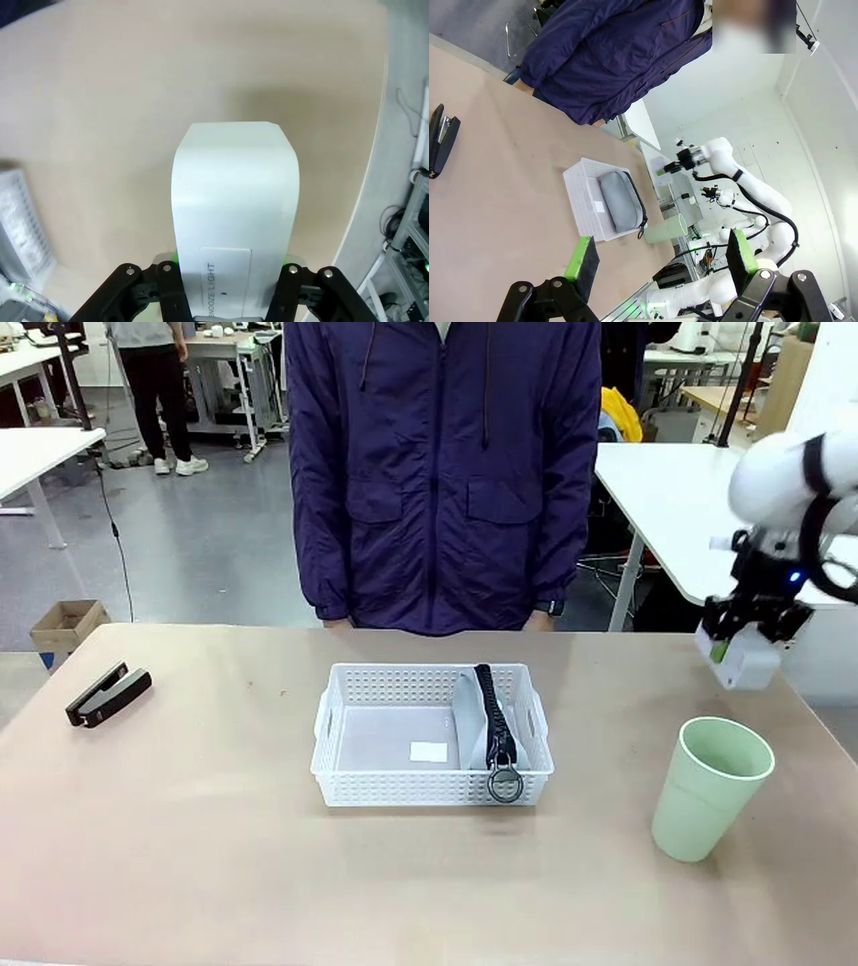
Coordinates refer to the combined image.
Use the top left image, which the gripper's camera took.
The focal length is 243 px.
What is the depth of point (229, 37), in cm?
19.4
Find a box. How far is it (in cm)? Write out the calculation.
Pixel: (235, 201)
Opposite edges: (173, 220), (294, 220)
Size in pixels = 294 - 173 = 121 px
Actual size ≈ 4.8 cm
Depth = focal length · actual size / size in pixels = 243 · 4.8 / 121 = 9.6 cm
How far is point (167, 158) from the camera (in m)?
0.25
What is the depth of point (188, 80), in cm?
21.5
